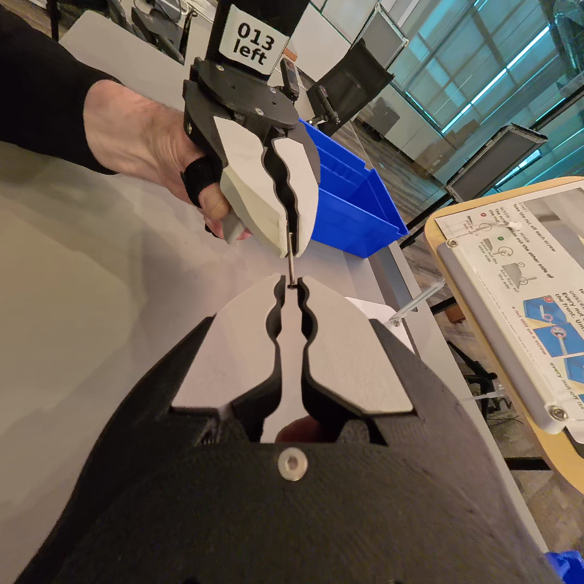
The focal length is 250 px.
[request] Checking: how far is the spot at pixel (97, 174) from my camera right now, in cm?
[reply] about 28.3 cm
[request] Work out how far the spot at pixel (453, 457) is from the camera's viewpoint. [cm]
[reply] about 5.5 cm
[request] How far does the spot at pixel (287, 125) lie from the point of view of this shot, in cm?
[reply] about 17.5 cm
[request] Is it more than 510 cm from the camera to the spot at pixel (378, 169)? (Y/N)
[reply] N
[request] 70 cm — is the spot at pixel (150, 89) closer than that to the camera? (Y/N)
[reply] Y
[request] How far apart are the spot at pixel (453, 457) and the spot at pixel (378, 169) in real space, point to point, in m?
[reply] about 4.686 m
